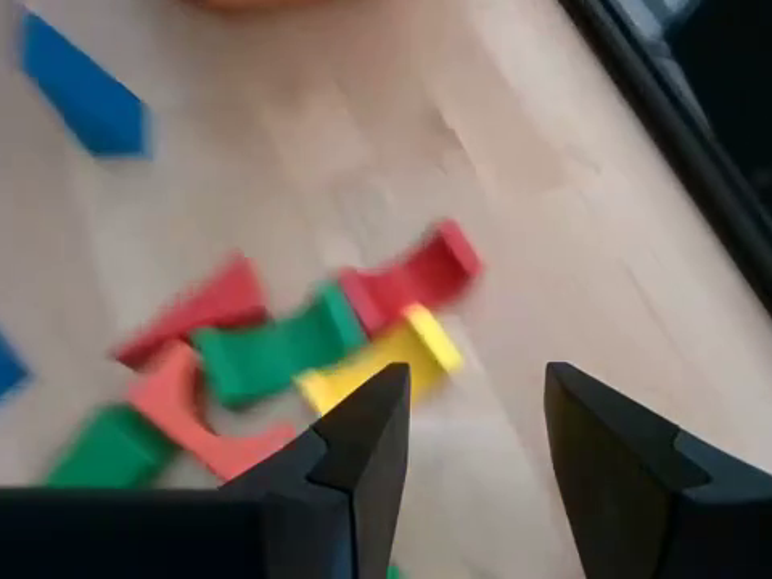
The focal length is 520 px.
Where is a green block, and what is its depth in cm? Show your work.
Position in the image: (254, 359)
Opposite edges: (208, 373), (356, 318)
Apparent span = sqrt((356 - 208)^2 + (373 - 318)^2) = 158 px
Physical span: about 6.0 cm
Distance from the camera = focal length * physical span / apparent span = 520 * 6.0 / 158 = 19.7 cm
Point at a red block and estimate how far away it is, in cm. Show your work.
Position in the image: (427, 279)
Opposite edges: (354, 306), (471, 249)
Apparent span = sqrt((471 - 354)^2 + (306 - 249)^2) = 130 px
Physical span: about 5.8 cm
Distance from the camera = focal length * physical span / apparent span = 520 * 5.8 / 130 = 23.2 cm
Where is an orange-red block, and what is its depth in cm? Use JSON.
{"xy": [161, 394], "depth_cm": 19.0}
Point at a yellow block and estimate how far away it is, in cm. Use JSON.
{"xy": [415, 344], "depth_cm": 21.7}
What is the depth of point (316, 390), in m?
0.201
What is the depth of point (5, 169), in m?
0.242
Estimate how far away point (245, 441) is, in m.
0.188
